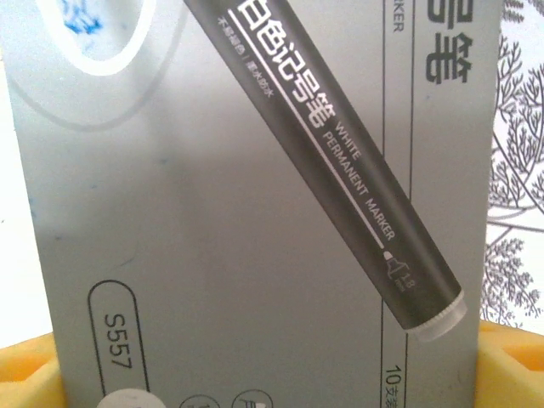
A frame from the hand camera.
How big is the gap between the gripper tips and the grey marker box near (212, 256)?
43 mm
